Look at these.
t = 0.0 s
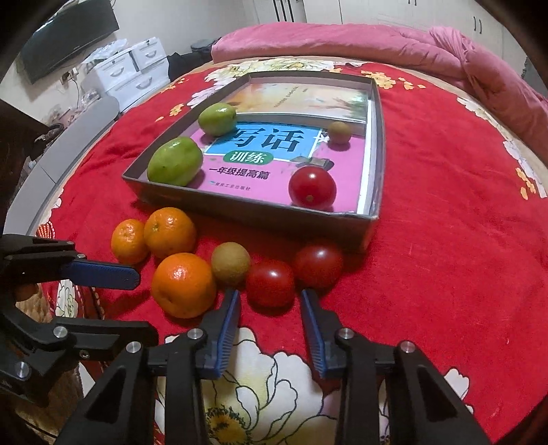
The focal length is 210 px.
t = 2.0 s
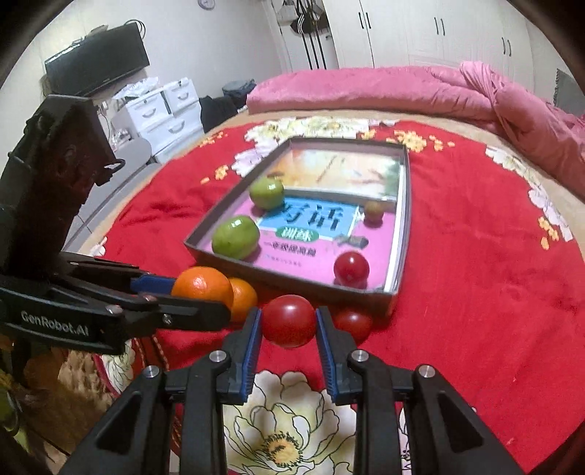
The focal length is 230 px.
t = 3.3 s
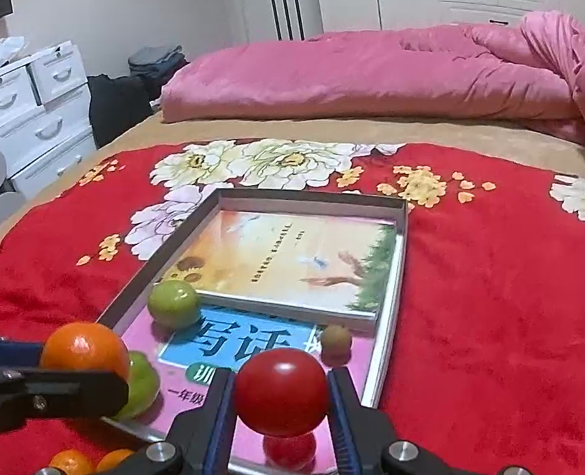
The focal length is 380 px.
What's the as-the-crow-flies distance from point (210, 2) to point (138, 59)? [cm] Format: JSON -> {"estimate_cm": 122}
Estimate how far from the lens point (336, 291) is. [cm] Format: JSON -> {"estimate_cm": 31}
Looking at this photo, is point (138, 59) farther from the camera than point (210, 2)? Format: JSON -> {"estimate": false}
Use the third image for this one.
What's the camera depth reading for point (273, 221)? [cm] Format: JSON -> {"estimate_cm": 42}
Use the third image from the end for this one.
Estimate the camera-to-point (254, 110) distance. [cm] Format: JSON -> {"estimate_cm": 22}
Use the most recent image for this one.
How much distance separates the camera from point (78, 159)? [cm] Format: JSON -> {"estimate_cm": 144}
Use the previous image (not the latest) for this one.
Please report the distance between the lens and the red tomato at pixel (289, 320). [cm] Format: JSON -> {"estimate_cm": 11}
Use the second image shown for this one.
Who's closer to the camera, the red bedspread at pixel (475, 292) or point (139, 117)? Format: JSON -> {"estimate": "red bedspread at pixel (475, 292)"}
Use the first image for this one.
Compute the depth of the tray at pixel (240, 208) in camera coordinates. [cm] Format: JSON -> {"estimate_cm": 13}
